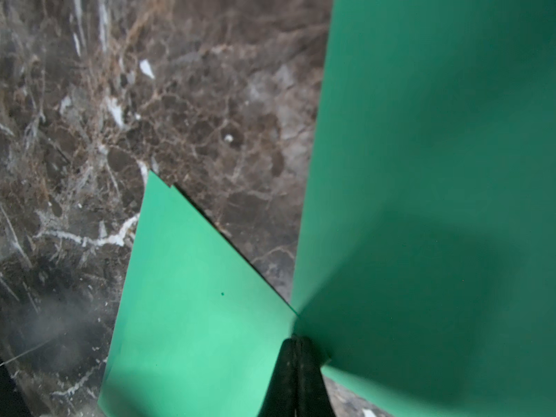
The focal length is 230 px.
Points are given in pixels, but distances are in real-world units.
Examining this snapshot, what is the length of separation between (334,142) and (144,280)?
0.137m

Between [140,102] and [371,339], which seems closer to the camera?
[371,339]

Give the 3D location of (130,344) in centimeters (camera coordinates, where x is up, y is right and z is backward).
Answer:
(-9.5, -11.0, -18.1)

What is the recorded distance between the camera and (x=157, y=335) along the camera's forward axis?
155mm

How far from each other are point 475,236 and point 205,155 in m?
0.093

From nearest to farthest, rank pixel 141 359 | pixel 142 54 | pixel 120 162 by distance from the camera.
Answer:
1. pixel 142 54
2. pixel 120 162
3. pixel 141 359

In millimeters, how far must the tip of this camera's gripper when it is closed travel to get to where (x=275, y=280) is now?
27

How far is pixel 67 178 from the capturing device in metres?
0.161

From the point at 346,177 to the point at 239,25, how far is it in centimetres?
5.6

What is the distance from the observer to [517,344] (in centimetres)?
5.8

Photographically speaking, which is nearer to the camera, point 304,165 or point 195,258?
point 304,165

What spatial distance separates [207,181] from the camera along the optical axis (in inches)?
3.91

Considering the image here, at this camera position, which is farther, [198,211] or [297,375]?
[198,211]

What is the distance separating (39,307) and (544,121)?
0.404m

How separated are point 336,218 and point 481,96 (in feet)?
0.150

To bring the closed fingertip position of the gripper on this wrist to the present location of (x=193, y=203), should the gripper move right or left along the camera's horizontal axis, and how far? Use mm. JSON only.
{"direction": "left", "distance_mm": 44}

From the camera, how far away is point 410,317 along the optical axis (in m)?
0.071

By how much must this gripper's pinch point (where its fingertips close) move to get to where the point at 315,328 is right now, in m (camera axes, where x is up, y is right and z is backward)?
(0.009, 0.008, 0.003)

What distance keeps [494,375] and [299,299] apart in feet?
0.205

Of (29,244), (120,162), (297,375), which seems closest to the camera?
(297,375)

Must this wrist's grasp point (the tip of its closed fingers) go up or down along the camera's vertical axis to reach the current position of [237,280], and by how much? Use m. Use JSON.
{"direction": "up", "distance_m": 0.023}

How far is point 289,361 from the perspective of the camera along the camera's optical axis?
77 mm

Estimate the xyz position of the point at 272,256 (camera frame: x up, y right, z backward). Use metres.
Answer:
(-0.018, -0.002, -0.092)

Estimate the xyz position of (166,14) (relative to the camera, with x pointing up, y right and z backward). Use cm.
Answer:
(6.5, -4.0, -8.9)

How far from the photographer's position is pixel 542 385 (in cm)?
5.7

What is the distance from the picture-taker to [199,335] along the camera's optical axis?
0.131 m

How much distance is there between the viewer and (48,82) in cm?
14.1
